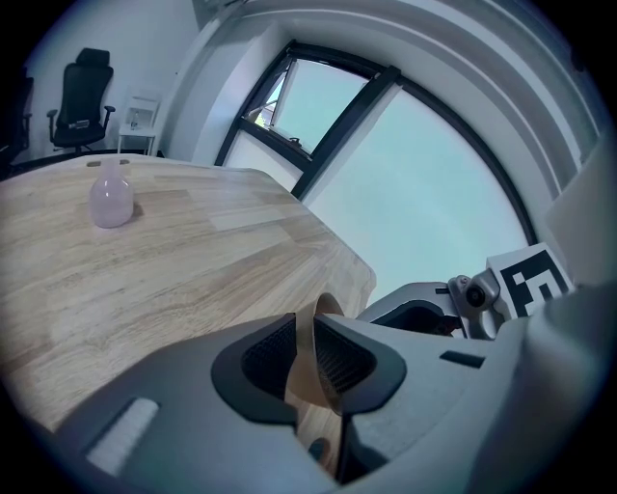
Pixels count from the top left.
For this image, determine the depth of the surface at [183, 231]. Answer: 0.209 meters
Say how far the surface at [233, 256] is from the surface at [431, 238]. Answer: 1.068 meters
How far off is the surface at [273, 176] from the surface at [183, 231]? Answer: 1.024 meters
